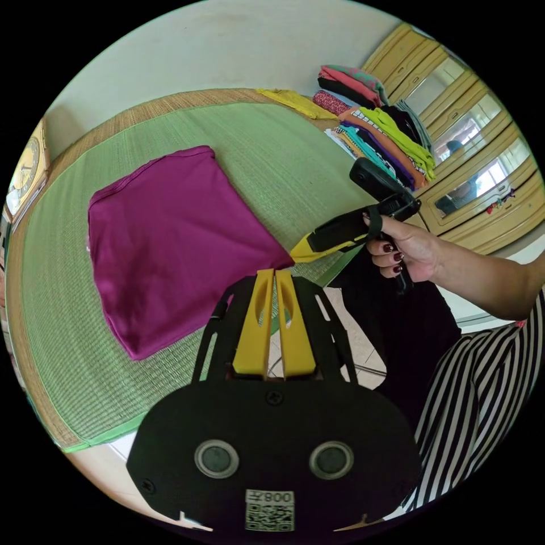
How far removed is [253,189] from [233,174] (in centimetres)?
6.1

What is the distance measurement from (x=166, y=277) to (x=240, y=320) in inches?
6.73

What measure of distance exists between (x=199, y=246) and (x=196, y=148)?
241mm

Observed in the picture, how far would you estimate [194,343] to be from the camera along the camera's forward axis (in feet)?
0.616

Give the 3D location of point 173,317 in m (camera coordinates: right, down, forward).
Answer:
(-0.132, 0.050, 0.179)

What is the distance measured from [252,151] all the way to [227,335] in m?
0.436

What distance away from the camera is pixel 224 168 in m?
0.286

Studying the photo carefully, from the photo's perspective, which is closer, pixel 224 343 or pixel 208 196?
pixel 224 343

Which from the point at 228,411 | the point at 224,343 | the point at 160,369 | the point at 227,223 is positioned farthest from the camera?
the point at 227,223

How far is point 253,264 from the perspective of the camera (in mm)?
227

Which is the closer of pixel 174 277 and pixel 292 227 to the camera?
pixel 174 277

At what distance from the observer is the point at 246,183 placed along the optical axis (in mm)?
291

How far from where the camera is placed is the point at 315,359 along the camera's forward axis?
0.065 m

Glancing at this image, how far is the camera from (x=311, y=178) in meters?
0.358

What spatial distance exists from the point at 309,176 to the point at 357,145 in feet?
1.333

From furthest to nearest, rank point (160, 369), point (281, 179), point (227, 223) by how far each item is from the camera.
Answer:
point (281, 179) > point (227, 223) > point (160, 369)

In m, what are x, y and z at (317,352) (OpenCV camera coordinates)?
(0.019, 0.034, 0.067)

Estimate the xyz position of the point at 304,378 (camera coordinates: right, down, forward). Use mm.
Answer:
(13, 44, 61)

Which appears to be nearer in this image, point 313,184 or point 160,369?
point 160,369

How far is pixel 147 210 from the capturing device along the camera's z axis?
202 mm

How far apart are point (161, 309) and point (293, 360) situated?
0.193 m

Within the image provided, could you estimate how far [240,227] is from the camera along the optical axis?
9.43 inches

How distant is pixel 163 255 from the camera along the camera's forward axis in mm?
195
